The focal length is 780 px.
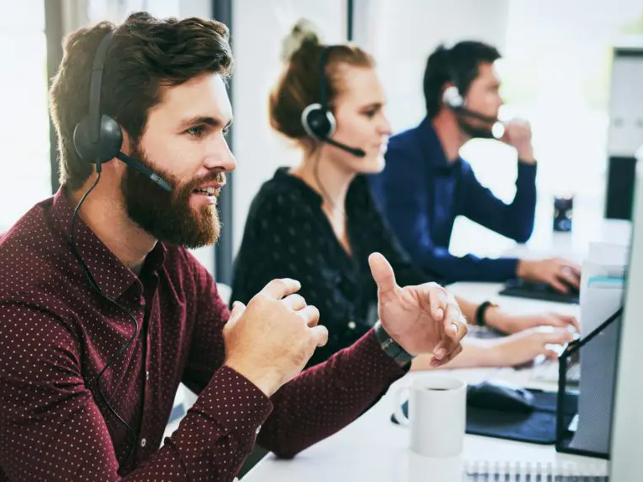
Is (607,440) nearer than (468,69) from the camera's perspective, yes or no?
Yes

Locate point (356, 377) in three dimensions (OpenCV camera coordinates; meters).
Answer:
(0.05, 0.20, 1.12)

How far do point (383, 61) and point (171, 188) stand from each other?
3.00 m

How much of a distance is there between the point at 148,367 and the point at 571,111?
3753mm

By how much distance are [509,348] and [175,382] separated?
0.67 metres

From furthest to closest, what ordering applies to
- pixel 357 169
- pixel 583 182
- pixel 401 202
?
pixel 583 182
pixel 401 202
pixel 357 169

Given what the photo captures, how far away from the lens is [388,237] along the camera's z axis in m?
1.97

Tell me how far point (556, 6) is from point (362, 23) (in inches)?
50.8

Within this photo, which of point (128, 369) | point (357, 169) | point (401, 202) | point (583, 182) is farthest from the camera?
point (583, 182)

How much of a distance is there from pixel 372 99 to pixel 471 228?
2320 millimetres

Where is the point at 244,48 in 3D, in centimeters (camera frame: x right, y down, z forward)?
(-30, -76, 304)

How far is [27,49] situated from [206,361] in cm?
118

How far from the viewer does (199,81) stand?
1019mm

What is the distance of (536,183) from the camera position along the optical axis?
263 centimetres

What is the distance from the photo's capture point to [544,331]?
1505 mm

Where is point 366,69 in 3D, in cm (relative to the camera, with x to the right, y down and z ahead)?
(11, -42, 191)

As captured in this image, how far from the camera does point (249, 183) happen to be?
3153mm

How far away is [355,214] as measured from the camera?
195 cm

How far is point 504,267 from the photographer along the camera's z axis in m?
2.21

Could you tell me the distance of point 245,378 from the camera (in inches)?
34.5

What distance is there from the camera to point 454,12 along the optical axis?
4.18 metres

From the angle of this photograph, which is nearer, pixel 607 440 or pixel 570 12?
pixel 607 440

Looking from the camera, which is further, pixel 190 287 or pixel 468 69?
pixel 468 69
